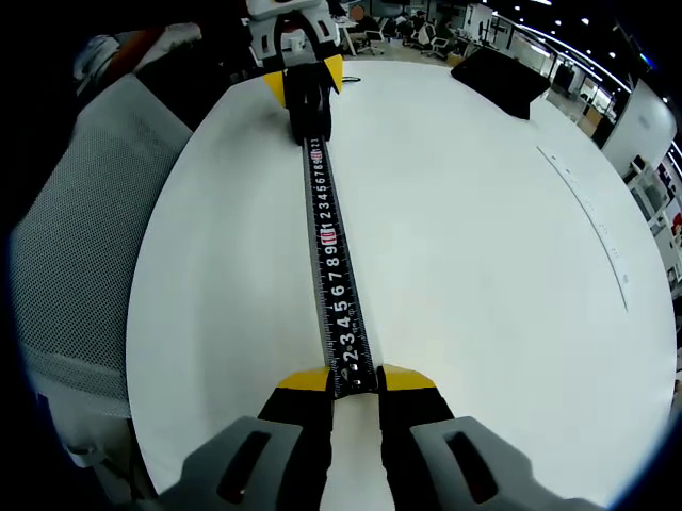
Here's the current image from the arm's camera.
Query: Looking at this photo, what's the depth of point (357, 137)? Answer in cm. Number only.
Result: 22.8
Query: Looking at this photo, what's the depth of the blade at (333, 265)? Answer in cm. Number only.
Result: 14.4
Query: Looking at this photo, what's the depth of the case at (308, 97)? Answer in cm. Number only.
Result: 17.8
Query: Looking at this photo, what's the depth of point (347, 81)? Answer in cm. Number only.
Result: 33.0
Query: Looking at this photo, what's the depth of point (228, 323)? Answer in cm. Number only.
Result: 13.9
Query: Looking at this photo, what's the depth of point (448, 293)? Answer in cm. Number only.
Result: 14.5
